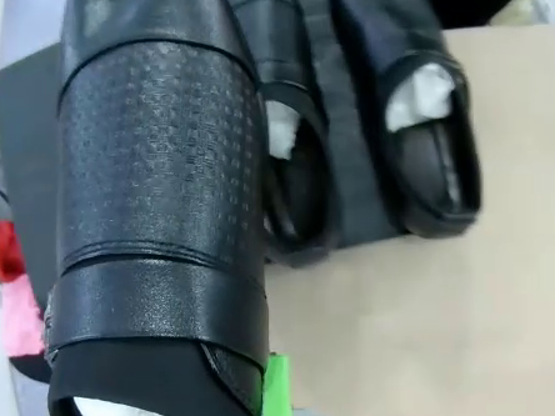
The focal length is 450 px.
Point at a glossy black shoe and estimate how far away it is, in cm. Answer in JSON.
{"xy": [158, 315], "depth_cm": 10.9}
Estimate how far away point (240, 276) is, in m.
0.12
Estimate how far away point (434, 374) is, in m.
0.42
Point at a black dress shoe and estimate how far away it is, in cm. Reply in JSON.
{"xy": [388, 29], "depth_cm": 28.9}
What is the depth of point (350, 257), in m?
0.45
